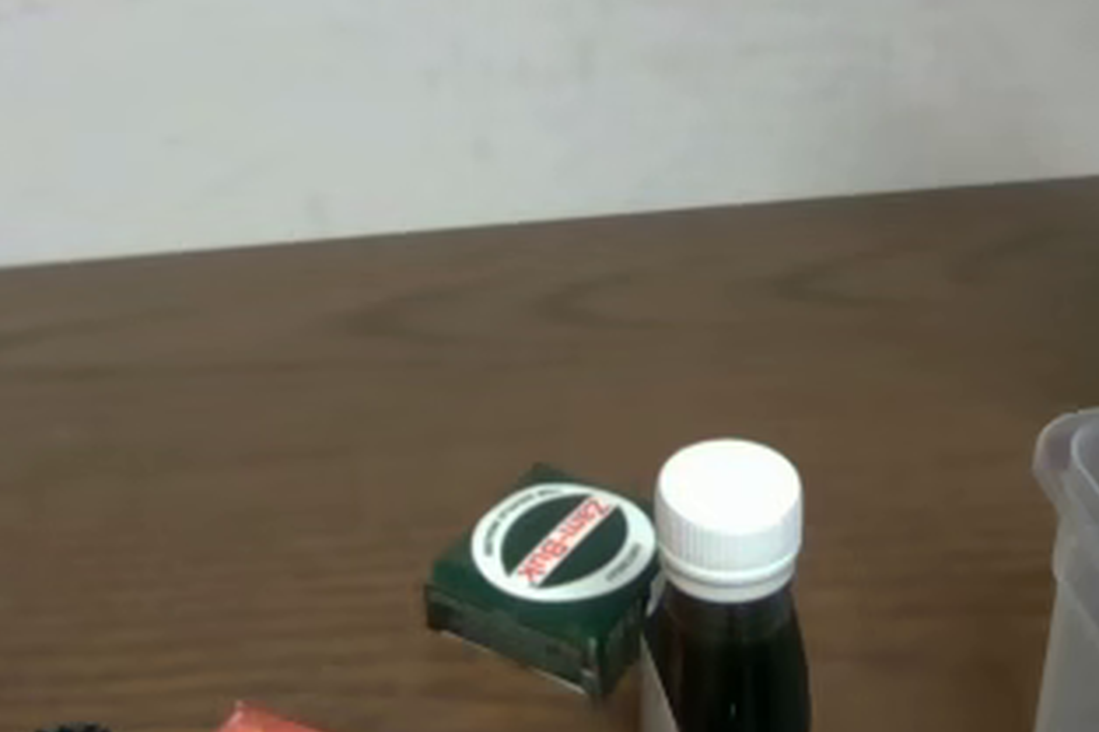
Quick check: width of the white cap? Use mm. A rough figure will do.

28 mm.

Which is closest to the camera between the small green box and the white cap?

The white cap.

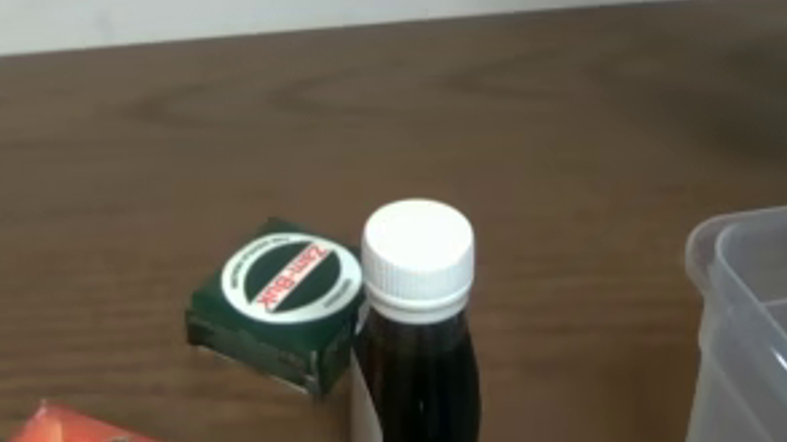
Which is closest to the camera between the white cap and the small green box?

The white cap.

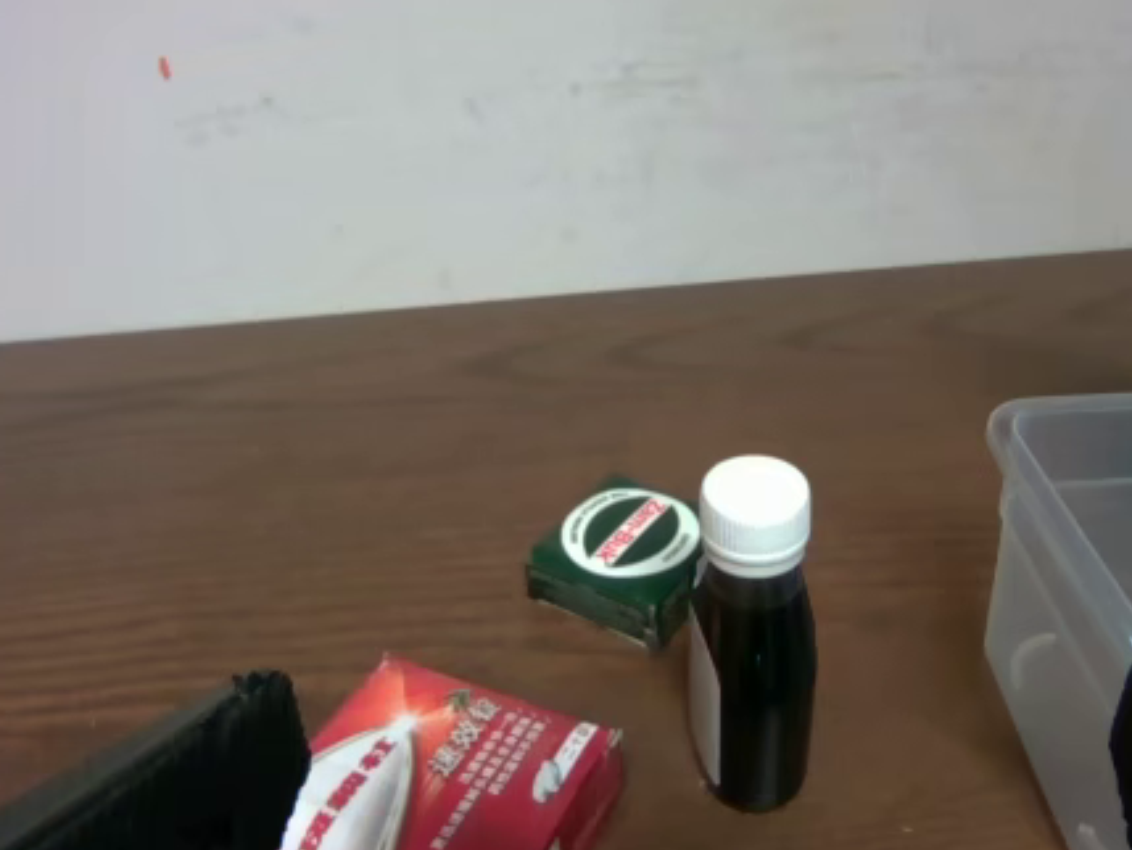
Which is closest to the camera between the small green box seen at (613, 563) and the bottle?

The bottle.

